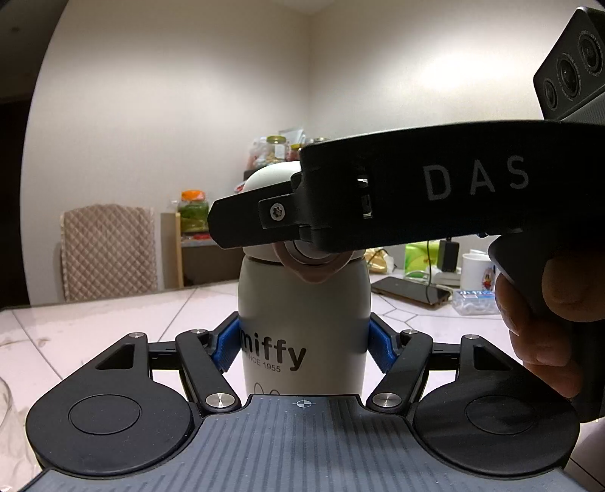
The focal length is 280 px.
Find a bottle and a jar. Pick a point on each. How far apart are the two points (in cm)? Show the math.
Bottle: pixel (302, 322), depth ≈ 10.7 cm
Jar: pixel (194, 211), depth ≈ 115.6 cm
Offset in the image plane ≈ 51.3 cm
Depth offset = 115.6 - 10.7 = 104.9 cm
Distance = √(offset in the image plane² + depth offset²) = √(51.3² + 104.9²) = 116.8 cm
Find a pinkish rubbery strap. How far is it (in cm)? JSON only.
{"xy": [313, 268], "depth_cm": 10.2}
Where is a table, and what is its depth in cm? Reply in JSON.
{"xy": [94, 340], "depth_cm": 30.0}
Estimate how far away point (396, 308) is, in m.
0.481
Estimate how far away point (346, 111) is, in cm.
140.5
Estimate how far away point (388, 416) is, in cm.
5.6
